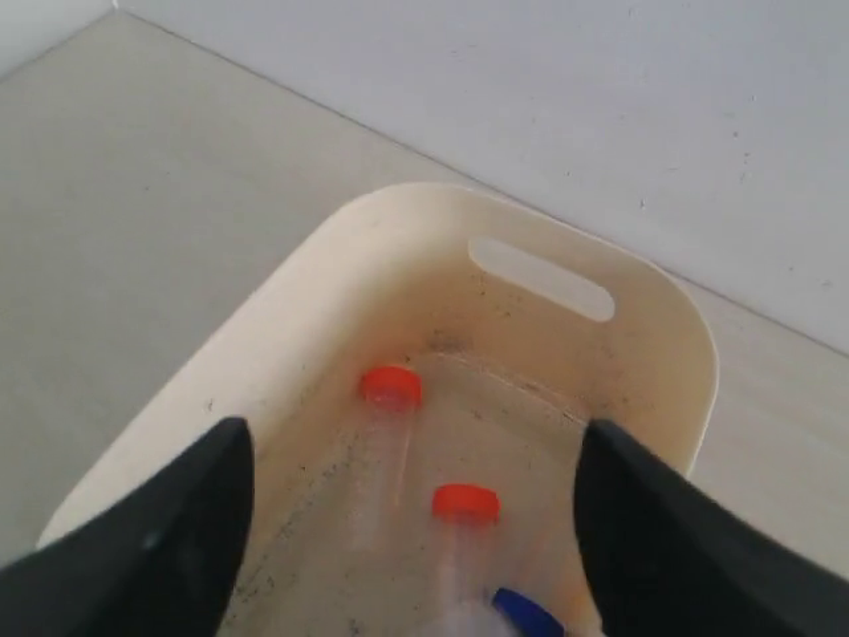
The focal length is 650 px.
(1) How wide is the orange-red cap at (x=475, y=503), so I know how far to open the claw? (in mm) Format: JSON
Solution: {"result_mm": 16}
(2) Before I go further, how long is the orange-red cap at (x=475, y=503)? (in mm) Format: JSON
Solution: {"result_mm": 35}
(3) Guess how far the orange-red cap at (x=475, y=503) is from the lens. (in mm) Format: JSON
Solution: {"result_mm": 339}
